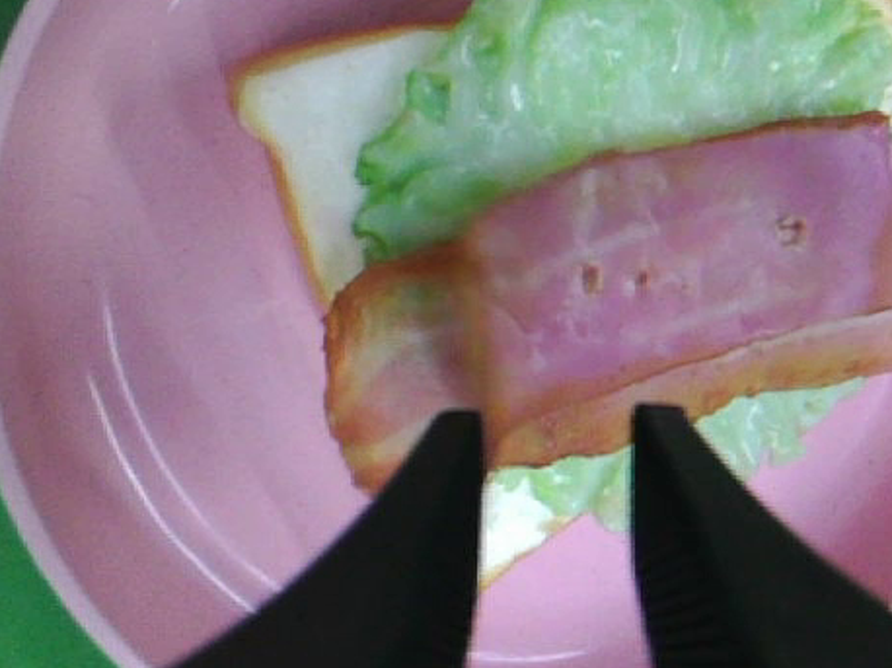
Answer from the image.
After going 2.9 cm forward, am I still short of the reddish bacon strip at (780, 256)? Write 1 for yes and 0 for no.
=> 1
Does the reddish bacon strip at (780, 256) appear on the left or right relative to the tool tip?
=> That's right.
